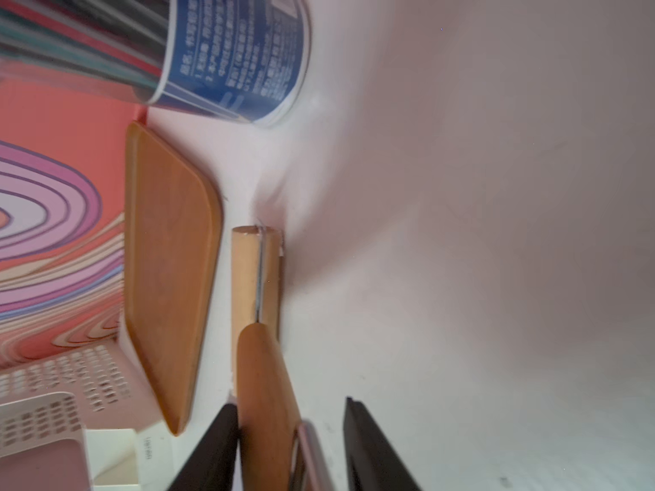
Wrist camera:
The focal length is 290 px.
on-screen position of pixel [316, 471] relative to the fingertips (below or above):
Below.
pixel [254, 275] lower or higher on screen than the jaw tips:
Higher.
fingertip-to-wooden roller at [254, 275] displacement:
Left 3 centimeters / up 0 centimeters / forward 9 centimeters.
